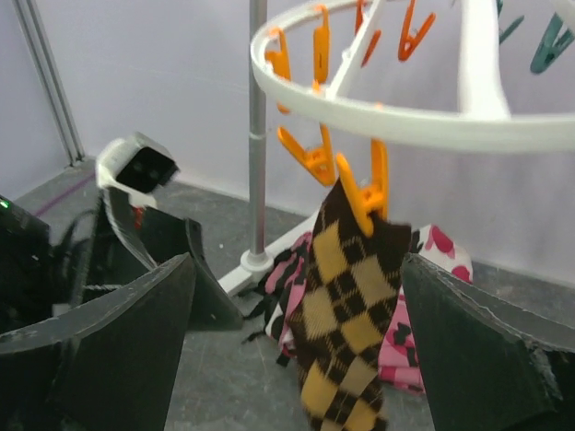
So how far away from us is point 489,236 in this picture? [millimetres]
Roughly 714 millimetres
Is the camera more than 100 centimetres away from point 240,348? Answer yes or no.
No
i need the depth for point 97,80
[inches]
Roughly 34.9 inches
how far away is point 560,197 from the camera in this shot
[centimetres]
Roughly 63.0 centimetres
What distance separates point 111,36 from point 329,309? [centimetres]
Roughly 77.1 centimetres
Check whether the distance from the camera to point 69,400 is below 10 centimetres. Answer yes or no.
Yes
